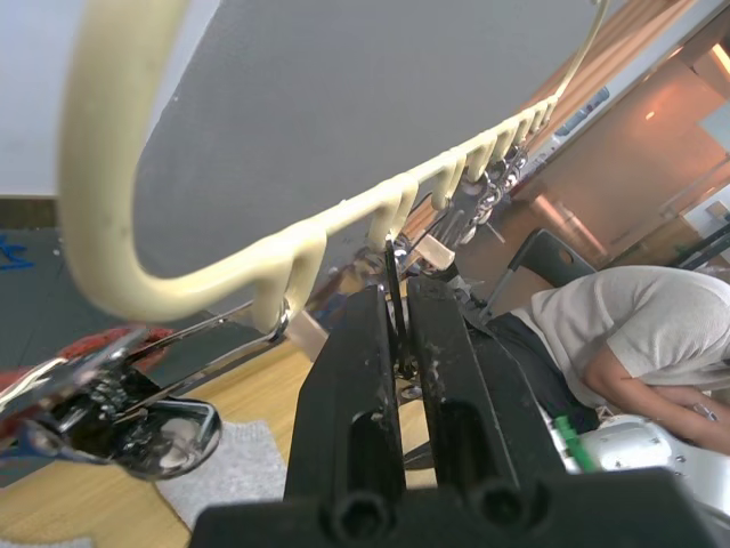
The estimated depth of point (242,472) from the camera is 330 mm.
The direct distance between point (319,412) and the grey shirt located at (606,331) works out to 1031 mm.
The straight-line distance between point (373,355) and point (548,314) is 999 mm.
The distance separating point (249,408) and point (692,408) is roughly 982 mm.
